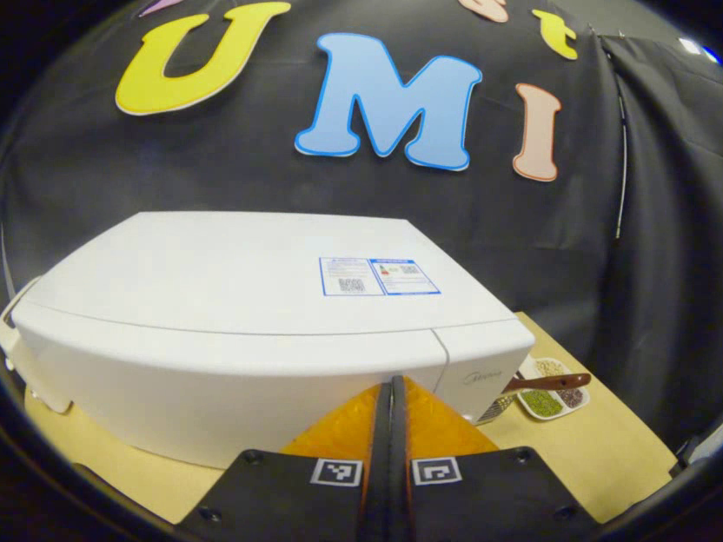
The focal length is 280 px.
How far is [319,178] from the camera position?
0.475 meters

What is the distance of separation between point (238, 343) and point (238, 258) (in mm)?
112

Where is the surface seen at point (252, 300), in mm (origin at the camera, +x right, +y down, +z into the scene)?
(-73, 23, 174)

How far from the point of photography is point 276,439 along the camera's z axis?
0.536 ft

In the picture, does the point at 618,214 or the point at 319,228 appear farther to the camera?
the point at 618,214

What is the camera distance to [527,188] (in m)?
0.562

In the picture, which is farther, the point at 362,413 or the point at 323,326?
the point at 323,326

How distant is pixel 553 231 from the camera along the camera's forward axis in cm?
61.3

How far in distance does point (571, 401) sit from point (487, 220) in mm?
488

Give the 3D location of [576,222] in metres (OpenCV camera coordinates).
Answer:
(0.612, -0.155, 0.611)

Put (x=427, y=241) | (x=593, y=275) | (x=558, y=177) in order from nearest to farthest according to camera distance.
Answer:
(x=427, y=241) → (x=558, y=177) → (x=593, y=275)

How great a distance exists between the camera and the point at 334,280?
21.0 cm

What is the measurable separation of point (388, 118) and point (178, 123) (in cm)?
39.6

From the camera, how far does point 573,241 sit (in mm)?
627

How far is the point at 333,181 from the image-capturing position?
48.4 centimetres

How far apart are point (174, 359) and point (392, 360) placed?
12.0cm

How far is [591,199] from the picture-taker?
0.589 meters

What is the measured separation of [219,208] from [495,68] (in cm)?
69.3

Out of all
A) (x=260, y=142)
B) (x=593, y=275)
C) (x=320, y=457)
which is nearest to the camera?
(x=320, y=457)

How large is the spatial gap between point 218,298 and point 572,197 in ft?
2.742

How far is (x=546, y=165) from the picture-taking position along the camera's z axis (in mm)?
547

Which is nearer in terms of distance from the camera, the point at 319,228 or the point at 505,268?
the point at 319,228

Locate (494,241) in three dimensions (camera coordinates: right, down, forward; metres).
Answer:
(0.313, -0.080, 0.603)
